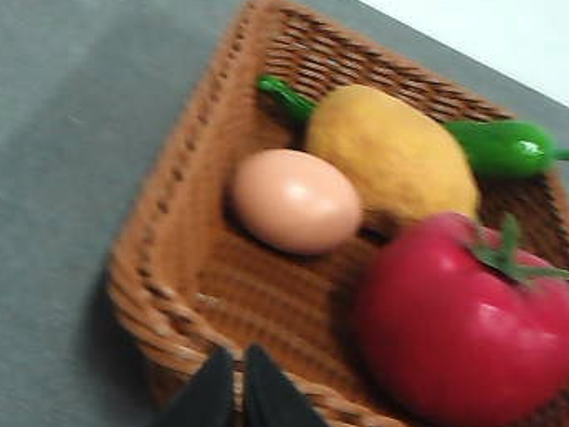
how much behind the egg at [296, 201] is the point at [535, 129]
10 centimeters

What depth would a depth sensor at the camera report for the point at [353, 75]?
44 centimeters

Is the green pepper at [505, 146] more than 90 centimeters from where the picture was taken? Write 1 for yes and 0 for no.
0

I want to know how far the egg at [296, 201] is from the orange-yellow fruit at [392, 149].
6 centimeters

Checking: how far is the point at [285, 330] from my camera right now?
30 centimeters

